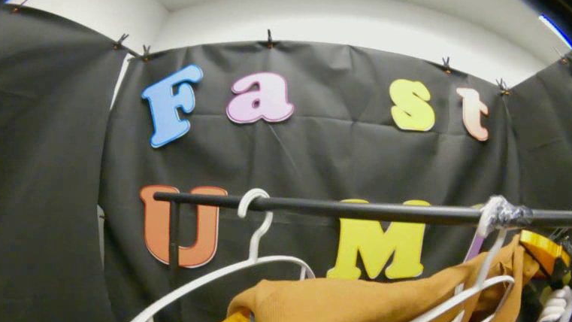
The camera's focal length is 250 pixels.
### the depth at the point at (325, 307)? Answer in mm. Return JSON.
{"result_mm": 104}

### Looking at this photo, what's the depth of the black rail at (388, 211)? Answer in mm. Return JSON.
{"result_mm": 174}

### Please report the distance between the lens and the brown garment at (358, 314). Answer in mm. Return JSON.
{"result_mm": 102}

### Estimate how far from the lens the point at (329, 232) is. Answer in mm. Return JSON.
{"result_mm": 630}

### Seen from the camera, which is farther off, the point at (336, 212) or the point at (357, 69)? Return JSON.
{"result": "point at (357, 69)"}

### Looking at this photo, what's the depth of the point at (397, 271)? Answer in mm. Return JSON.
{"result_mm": 595}

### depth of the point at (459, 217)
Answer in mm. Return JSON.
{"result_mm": 145}

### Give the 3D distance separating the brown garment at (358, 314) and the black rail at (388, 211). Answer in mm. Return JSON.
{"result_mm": 96}

